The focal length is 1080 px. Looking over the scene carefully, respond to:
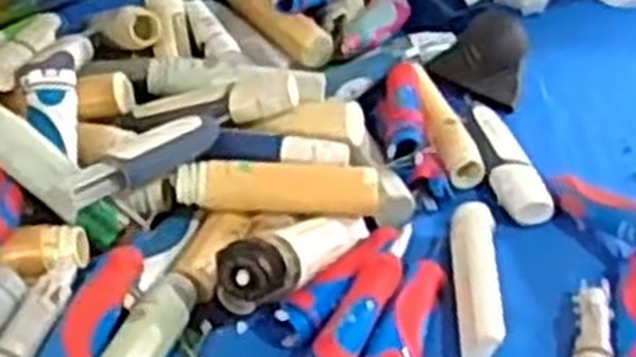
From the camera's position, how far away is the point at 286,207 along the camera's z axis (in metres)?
0.760

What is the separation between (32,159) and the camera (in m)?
0.721

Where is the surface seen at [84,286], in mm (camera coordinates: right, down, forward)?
(-152, 70, 694)

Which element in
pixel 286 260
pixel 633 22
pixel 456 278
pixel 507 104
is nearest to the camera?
pixel 286 260

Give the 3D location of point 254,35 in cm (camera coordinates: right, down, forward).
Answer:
(-5.6, -12.6, 95.3)

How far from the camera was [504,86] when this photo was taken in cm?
93.7

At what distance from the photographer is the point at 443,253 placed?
782 millimetres

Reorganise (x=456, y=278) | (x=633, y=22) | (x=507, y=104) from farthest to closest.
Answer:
(x=633, y=22) → (x=507, y=104) → (x=456, y=278)

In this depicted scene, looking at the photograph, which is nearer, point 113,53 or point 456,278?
point 456,278

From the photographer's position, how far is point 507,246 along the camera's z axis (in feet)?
2.593

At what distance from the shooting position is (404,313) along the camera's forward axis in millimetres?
707

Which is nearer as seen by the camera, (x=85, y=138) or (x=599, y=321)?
(x=599, y=321)

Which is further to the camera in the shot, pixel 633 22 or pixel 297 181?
pixel 633 22

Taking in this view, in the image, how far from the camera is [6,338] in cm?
66.8

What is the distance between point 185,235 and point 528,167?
0.875ft

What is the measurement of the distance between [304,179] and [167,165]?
0.098m

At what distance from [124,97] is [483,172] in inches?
11.18

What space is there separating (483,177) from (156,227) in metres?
0.255

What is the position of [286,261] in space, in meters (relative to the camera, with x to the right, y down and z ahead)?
(-0.020, 0.053, 0.684)

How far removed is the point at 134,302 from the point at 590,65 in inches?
19.38

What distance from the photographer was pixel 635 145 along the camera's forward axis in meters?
0.897

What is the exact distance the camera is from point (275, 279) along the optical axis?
675 mm

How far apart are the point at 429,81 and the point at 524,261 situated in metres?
0.191
